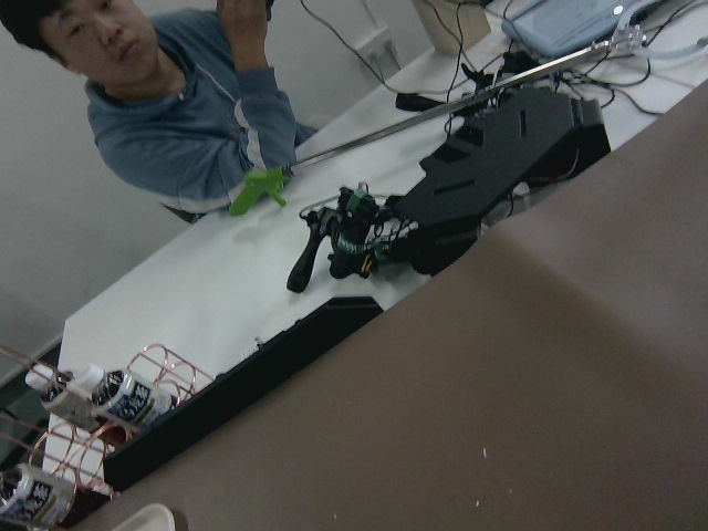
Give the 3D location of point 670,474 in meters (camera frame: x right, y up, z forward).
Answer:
(0.220, -0.143, 0.355)

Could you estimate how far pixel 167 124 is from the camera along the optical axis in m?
1.04

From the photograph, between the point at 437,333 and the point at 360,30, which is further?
the point at 360,30

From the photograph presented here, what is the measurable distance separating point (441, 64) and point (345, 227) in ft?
1.81

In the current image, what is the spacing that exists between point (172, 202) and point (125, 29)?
344 mm

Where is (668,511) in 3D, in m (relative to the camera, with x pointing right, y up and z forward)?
(0.210, -0.163, 0.342)

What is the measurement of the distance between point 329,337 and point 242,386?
0.11m

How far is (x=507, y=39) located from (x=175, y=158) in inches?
27.59

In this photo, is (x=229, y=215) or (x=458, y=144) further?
(x=229, y=215)

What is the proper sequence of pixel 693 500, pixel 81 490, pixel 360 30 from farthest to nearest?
pixel 360 30, pixel 81 490, pixel 693 500

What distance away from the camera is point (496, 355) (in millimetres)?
479

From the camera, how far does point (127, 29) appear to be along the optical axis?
878 millimetres

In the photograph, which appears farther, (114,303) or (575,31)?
(114,303)

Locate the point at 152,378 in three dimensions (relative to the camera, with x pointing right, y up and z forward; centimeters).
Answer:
(-35.4, -19.3, 90.1)

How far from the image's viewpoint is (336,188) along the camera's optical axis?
3.229ft

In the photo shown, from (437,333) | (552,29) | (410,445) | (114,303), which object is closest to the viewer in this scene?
(410,445)

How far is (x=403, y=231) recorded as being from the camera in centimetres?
73.1

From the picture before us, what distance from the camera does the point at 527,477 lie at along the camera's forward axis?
401 millimetres

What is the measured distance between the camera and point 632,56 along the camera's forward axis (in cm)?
79.1

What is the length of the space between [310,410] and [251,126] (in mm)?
696

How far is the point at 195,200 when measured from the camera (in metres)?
1.07

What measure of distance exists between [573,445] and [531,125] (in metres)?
0.38

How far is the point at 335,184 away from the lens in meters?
1.00
